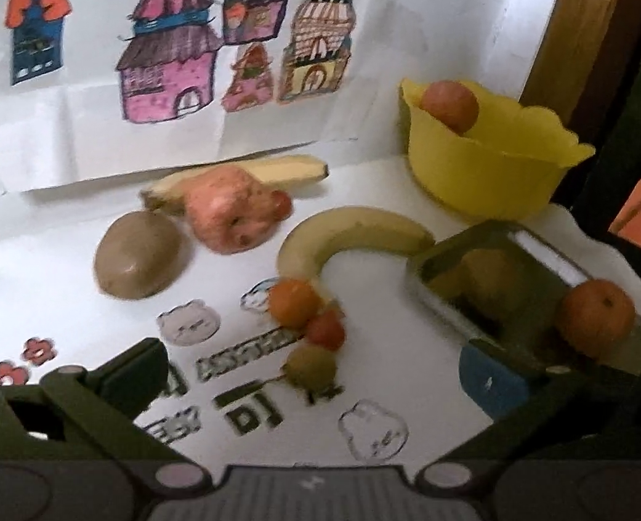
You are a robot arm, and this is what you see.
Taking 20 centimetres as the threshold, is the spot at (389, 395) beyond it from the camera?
yes
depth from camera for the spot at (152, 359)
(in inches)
roughly 4.8 inches
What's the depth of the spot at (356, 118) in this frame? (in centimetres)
roughly 47.0 centimetres
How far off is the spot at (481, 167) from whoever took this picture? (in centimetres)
roughly 39.9 centimetres
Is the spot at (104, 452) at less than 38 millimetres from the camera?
no
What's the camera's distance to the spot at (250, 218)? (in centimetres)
roughly 32.5 centimetres
